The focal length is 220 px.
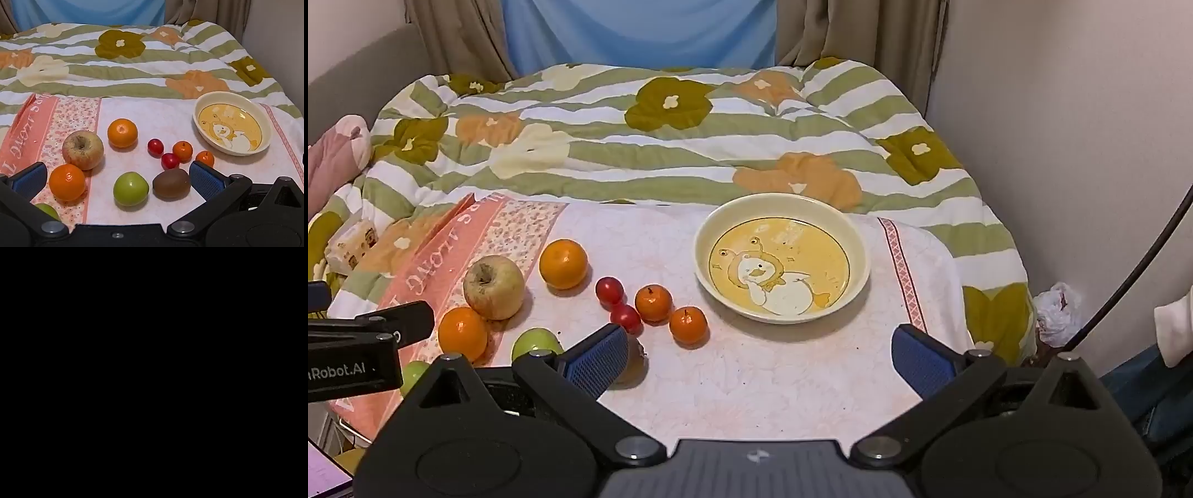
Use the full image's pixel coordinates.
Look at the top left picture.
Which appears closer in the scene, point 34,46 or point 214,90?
point 214,90

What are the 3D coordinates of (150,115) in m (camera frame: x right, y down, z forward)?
(-0.003, -0.019, 0.508)

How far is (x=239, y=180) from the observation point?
96 millimetres

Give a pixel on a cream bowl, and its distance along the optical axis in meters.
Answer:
(266, 127), 0.479 meters

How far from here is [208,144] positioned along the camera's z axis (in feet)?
1.505

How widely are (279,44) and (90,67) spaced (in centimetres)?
111.9

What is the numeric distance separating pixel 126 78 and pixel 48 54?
17.73 inches

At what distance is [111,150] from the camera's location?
42.5 cm

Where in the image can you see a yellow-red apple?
(83,149)

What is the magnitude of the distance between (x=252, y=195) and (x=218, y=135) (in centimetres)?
39.2

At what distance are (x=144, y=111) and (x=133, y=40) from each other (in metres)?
0.676

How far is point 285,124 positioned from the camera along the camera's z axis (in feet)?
1.715

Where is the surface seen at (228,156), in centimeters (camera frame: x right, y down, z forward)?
(16.2, 6.8, 44.0)

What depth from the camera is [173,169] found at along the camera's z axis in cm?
37.8

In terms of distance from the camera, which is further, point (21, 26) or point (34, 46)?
point (21, 26)

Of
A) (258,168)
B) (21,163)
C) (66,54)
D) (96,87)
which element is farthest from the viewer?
(66,54)

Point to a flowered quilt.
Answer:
(92, 61)

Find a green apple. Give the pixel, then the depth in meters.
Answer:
(131, 189), 0.326 meters

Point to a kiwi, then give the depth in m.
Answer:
[171,183], 0.350 m

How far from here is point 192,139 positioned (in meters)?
0.465

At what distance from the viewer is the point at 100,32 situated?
113.9cm

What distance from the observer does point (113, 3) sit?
1424 mm
